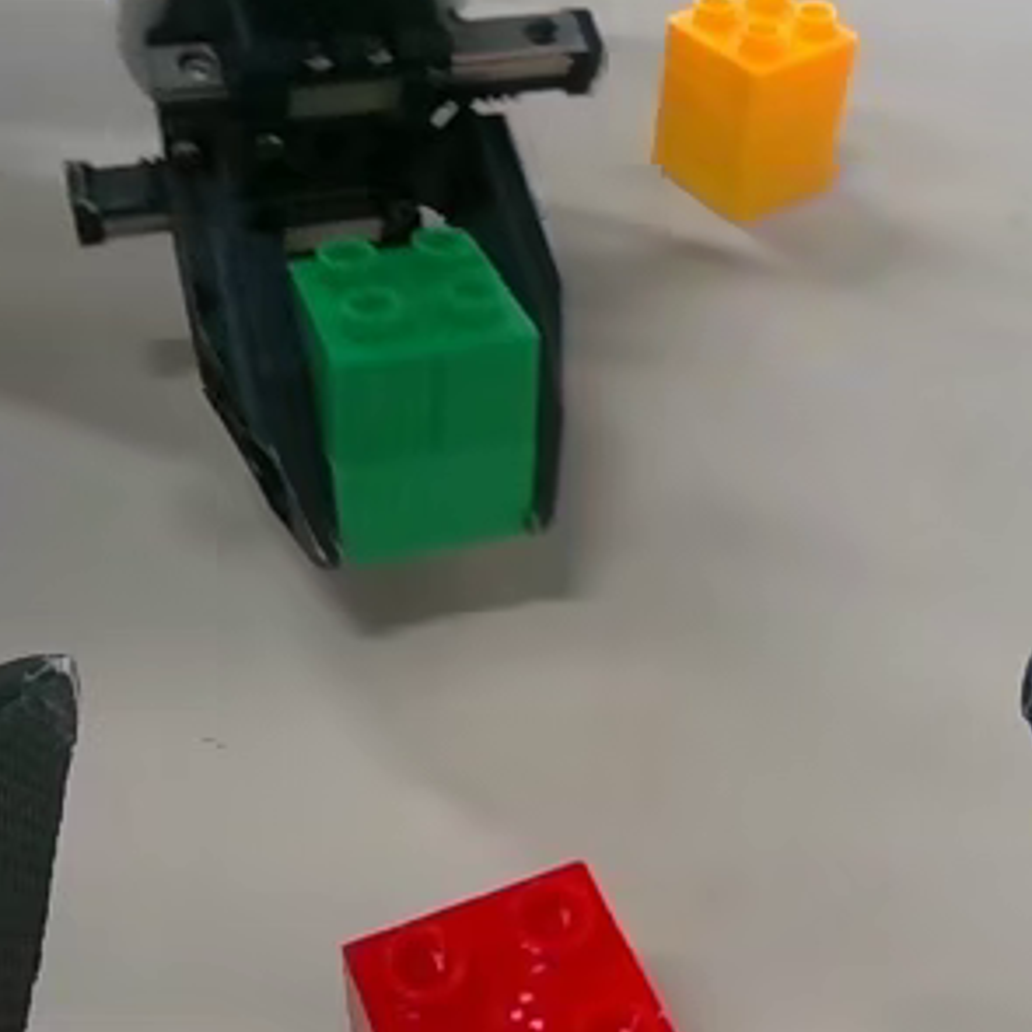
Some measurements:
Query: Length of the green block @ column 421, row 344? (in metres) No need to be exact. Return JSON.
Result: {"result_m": 0.05}
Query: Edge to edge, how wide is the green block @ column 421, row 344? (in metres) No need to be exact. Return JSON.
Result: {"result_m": 0.03}
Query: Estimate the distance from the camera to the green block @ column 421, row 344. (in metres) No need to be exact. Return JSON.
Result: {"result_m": 0.20}
